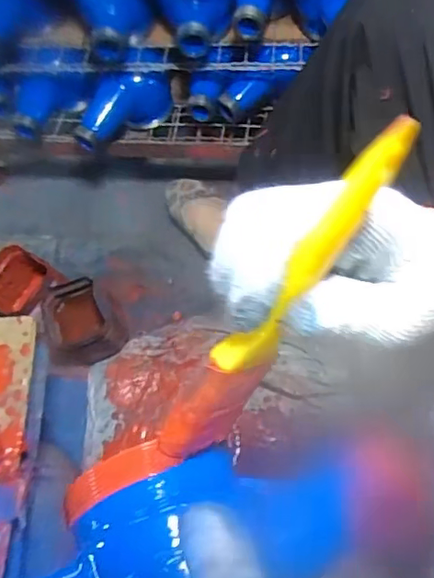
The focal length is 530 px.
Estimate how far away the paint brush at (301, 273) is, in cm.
20.4
